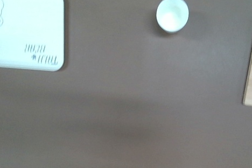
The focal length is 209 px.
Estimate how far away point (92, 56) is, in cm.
60.6
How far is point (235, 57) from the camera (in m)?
0.57
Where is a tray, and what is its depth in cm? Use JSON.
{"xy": [19, 41], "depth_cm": 61.3}
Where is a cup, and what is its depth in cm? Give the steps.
Location: (172, 14)
Opposite edges: (156, 14), (188, 14)
Span in pixels = 188 - 156 = 32 px
Real span ≈ 7.8 cm
Distance from the camera = focal length · real span / span in pixels = 209 · 7.8 / 32 = 50.9 cm
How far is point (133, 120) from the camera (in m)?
0.63
